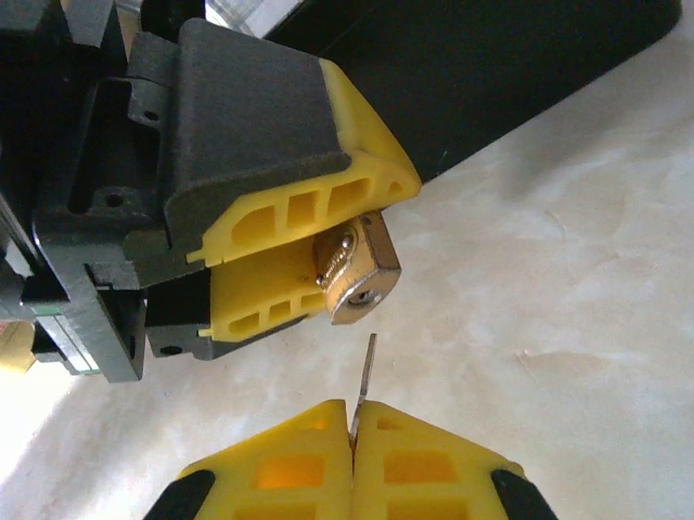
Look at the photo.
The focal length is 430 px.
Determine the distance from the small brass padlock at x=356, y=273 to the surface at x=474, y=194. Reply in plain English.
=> They're about 7.9cm apart.
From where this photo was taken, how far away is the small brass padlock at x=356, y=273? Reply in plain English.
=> Somewhere near 10.5cm.
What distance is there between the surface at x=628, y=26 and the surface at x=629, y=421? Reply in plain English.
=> roughly 12.7cm
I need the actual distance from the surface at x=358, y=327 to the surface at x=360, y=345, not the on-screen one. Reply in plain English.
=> About 0.8cm, straight-line.
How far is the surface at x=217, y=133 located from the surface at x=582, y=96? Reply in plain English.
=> I get 13.4cm.
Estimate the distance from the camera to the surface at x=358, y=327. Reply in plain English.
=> 16.5cm.
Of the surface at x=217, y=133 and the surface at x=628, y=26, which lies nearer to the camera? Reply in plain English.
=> The closer one is the surface at x=217, y=133.
